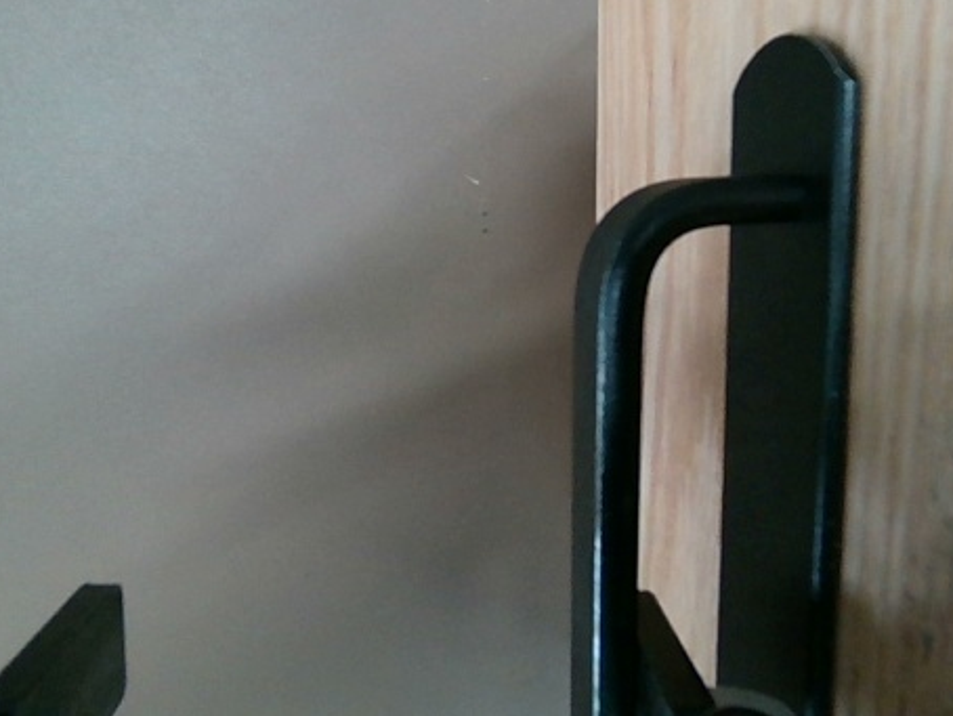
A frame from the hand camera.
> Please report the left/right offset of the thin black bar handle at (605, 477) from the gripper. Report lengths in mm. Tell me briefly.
From here, 40 millimetres right.
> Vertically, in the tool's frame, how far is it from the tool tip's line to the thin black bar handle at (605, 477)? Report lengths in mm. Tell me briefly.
About 32 millimetres up.
